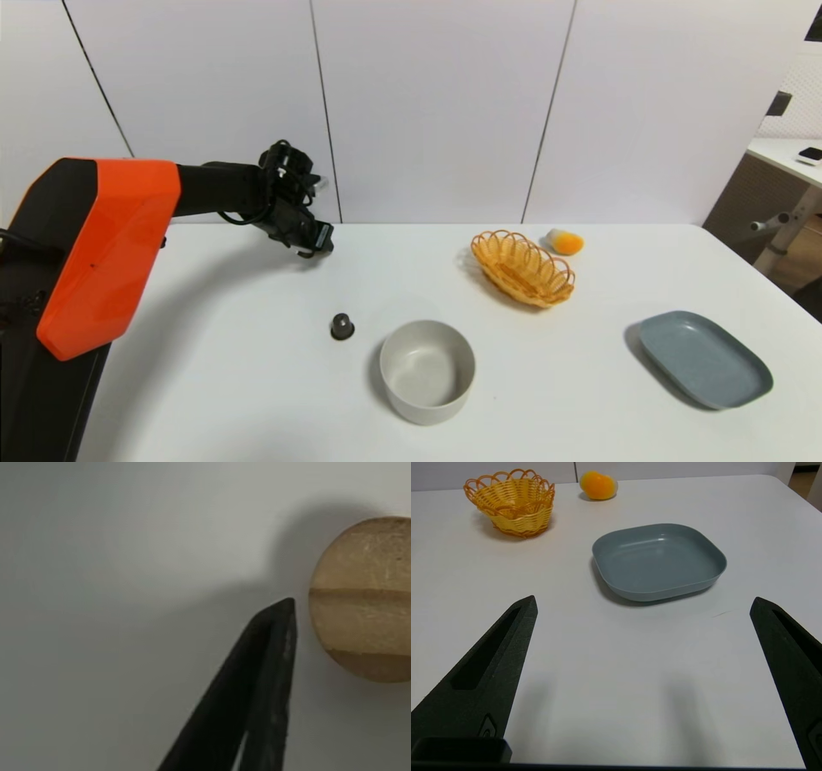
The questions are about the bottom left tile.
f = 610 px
Operator: Which is the far one, the tan wooden block at (x=393, y=596) or the point at (x=317, y=490)? Return JSON.
Robot: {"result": "point at (x=317, y=490)"}
Operator: How much is the distance from the point at (x=386, y=716) to the tan wooden block at (x=393, y=596) (m)? A rough figure will do. Return JSON.
Robot: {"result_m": 0.04}
Operator: Please tell me the depth of the point at (x=126, y=706) as seen from the camera. Give it in m. A rough figure will do. Return JSON.
Robot: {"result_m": 0.16}
Operator: Say whether the point at (x=404, y=658) is located less than 0.05 m from the camera that shot this. Return JSON.
Robot: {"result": false}
Operator: Determine whether the point at (x=201, y=541) is located at a distance greater than 0.08 m from the camera. Return JSON.
Robot: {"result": true}
Operator: How far away does the point at (x=386, y=716) sit from the point where this was shot (m)? A rough figure will do. Return JSON.
Robot: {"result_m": 0.14}
Operator: please estimate depth for the point at (x=43, y=754)
Give it in m. A rough figure will do. Return JSON.
Robot: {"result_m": 0.16}
